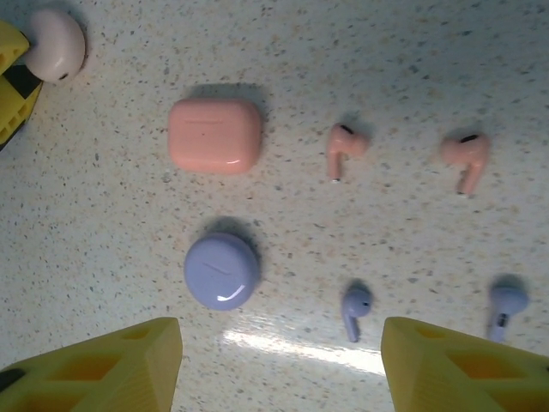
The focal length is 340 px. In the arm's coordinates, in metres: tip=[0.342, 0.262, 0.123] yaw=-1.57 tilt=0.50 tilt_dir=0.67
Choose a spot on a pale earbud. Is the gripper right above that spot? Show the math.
Pale earbud: pixel (357, 299)
Going straight down, the gripper lands at: (340, 254)
Error right in the image: about 0.011 m
Error up in the image: about -0.024 m
Image right, in the arm's axes = (cos(yaw), sin(yaw)) = (cos(-1.57), sin(-1.57)) = (0.001, -1.000)
Image up, in the arm's axes = (-sin(yaw), cos(yaw)) = (1.000, 0.001)
Move = error right * image right + error up * image up = 0.011 * (0.001, -1.000) + (-0.024) * (1.000, 0.001) = (-0.024, -0.011) m
Target = tip + move = (0.342, 0.262) + (-0.024, -0.011) = (0.318, 0.251) m
Length of the move = sqrt((-0.024)^2 + (-0.011)^2) = 0.026 m
Lined up (within 0.02 m)? 0.026 >= 0.02, so no
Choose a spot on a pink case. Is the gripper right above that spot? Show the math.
Pink case: pixel (214, 133)
Going straight down, the gripper lands at: (340, 254)
Error right in the image: about -0.069 m
Error up in the image: about 0.071 m
Image right, in the arm's axes = (cos(yaw), sin(yaw)) = (cos(-1.57), sin(-1.57)) = (0.001, -1.000)
Image up, in the arm's axes = (-sin(yaw), cos(yaw)) = (1.000, 0.001)
Move = error right * image right + error up * image up = -0.069 * (0.001, -1.000) + 0.071 * (1.000, 0.001) = (0.071, 0.069) m
Target = tip + move = (0.342, 0.262) + (0.071, 0.069) = (0.413, 0.331) m
Length of the move = sqrt(0.071^2 + 0.069^2) = 0.099 m
Lined up (within 0.02 m)? 0.099 >= 0.02, so no
